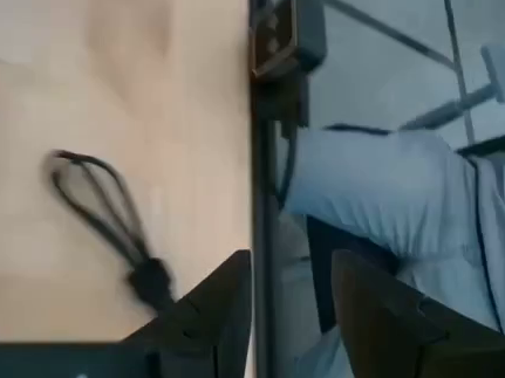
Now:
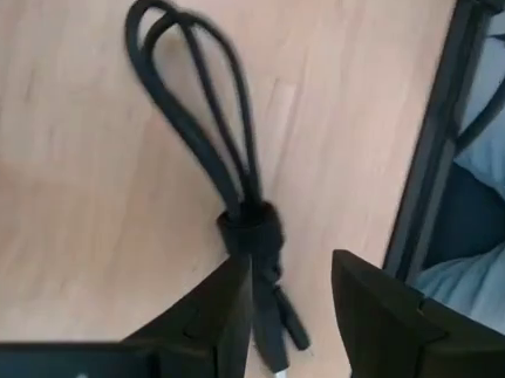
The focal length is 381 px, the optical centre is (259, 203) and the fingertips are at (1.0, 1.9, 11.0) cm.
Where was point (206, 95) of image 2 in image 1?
[103, 200]
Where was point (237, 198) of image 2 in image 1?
[138, 259]
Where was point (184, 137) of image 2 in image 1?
[94, 225]
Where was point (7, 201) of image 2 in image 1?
out of view
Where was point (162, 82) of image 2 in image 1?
[71, 198]
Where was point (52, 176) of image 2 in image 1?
out of view
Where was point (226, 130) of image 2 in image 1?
[120, 218]
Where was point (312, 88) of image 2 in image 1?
[171, 184]
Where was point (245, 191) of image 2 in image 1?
[141, 253]
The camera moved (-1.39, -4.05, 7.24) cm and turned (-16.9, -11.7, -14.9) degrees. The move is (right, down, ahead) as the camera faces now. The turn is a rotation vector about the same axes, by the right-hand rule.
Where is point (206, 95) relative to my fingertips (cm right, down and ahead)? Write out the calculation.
Match in image 1: (103, 200)
Lens distortion: small
Corrected for the turn = (103, 200) rotated by (16.9, 11.7, 14.9) degrees = (202, 58)
Disparity in y = 58 - 95 = -37 px
Pixels from centre = 58 - 203 = -145 px
Depth = (focal length * move down - pixels from centre * move ahead) / disparity = (381 * (-4.05) - (-145) * 7.24) / (-37) = (-1543.05 - (-1049.8)) / (-37) = -493.25 / (-37) = 13.3 cm
Right of the camera = (x - centre x) * depth / focal length = (206 - 259) * 13.3 / 381 = -1.9 cm
Down from the camera = (y - centre y) * depth / focal length = (95 - 203) * 13.3 / 381 = -3.8 cm
Offset = (right, down, depth) - fingertips = (-1.9, -3.8, 13.3) - (1.0, 1.9, 11.0) = (-2.9, -5.7, 2.3) cm
Would the fingertips close on that exact spot? no
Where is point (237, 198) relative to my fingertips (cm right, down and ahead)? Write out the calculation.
Match in image 1: (138, 259)
Lens distortion: small
Corrected for the turn = (138, 259) rotated by (16.9, 11.7, 14.9) degrees = (223, 125)
Disparity in y = 125 - 198 = -73 px
Pixels from centre = 125 - 203 = -78 px
Depth = (focal length * move down - pixels from centre * move ahead) / disparity = (381 * (-4.05) - (-78) * 7.24) / (-73) = (-1543.05 - (-564.72)) / (-73) = -978.33 / (-73) = 13.4 cm
Right of the camera = (x - centre x) * depth / focal length = (237 - 259) * 13.4 / 381 = -0.8 cm
Down from the camera = (y - centre y) * depth / focal length = (198 - 203) * 13.4 / 381 = -0.2 cm
Offset = (right, down, depth) - fingertips = (-0.8, -0.2, 13.4) - (1.0, 1.9, 11.0) = (-1.8, -2.1, 2.4) cm
Would the fingertips close on that exact spot? no
